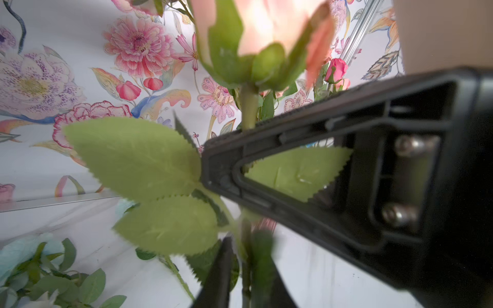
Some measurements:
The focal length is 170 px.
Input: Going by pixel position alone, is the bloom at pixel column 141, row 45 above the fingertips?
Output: Yes.
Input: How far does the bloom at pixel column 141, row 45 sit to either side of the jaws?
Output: Left by 20.8 centimetres.
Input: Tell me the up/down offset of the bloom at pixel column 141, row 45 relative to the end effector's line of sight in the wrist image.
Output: Up by 10.8 centimetres.
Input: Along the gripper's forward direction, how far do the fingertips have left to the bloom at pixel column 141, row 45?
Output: 33.9 centimetres.
